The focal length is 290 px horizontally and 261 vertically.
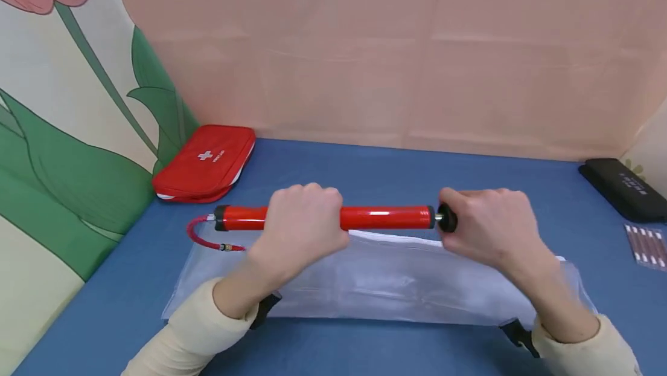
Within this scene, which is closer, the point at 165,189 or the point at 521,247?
the point at 521,247

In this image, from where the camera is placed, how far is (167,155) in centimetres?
62.5

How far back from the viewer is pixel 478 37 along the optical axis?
488 millimetres

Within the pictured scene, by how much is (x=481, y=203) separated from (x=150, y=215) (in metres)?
0.571

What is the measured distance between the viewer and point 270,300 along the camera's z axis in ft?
1.131

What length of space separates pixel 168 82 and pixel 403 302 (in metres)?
0.642

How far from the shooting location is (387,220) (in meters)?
0.319

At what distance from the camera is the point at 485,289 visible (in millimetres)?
396

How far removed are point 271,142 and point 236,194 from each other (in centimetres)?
19.6

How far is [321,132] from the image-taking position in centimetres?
69.4

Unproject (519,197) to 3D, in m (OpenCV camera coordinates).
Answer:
(0.196, 0.011, 0.295)

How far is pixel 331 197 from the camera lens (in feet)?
0.957

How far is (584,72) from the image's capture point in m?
0.512

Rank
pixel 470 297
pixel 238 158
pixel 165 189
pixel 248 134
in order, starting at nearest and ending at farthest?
pixel 470 297 < pixel 165 189 < pixel 238 158 < pixel 248 134

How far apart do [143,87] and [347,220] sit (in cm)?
51.1

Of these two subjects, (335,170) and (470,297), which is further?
(335,170)

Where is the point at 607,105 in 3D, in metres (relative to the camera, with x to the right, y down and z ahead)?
(0.546, -0.181, 0.553)

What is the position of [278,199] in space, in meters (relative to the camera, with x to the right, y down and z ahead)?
(-0.056, 0.012, 0.291)

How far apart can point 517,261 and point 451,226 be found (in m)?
0.071

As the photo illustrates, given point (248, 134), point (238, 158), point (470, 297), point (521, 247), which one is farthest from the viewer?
point (248, 134)

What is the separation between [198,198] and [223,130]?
0.730 ft

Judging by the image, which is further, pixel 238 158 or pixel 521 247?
pixel 238 158

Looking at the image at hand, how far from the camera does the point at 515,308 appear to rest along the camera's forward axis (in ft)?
1.226
